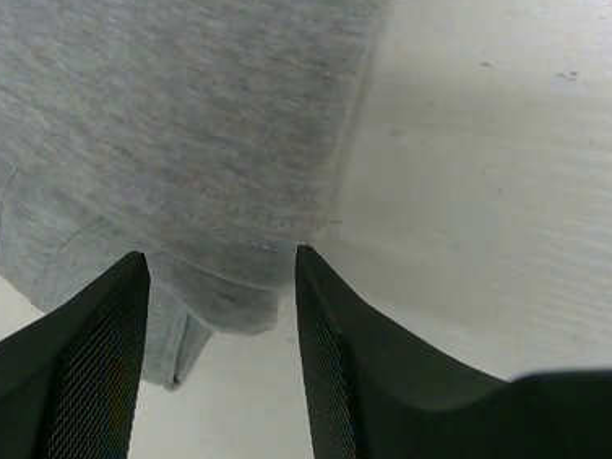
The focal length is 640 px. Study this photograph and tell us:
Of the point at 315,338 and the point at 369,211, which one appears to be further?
the point at 369,211

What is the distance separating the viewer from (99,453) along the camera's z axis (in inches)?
3.78

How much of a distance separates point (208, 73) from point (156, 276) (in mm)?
62

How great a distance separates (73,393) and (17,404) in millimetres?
16

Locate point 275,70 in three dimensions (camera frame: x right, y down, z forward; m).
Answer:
(-0.008, -0.040, 0.159)

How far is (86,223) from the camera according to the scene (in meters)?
0.190

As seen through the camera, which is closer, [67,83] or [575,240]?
[575,240]

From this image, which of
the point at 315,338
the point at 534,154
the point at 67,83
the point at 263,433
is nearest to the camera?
the point at 315,338

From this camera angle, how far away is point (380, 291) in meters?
0.178

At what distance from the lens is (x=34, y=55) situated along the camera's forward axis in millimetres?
180

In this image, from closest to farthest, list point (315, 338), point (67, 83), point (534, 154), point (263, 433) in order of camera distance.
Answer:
1. point (315, 338)
2. point (534, 154)
3. point (67, 83)
4. point (263, 433)

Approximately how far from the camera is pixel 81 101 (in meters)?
0.178

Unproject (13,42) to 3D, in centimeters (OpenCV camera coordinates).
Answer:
(-8.8, -5.6, 18.2)

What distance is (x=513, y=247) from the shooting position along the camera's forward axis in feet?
0.535

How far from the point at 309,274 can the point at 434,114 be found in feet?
0.192

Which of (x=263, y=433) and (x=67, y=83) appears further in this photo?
(x=263, y=433)

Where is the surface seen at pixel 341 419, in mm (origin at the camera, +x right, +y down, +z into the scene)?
(4, 22, 78)

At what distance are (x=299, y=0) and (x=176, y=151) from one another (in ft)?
0.171

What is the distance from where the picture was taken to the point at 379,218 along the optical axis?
0.567 feet

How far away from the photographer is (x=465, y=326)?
0.567ft

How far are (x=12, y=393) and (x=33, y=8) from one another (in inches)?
5.64

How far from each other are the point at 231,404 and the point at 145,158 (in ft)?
0.276

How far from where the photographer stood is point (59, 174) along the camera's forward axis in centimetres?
18.8
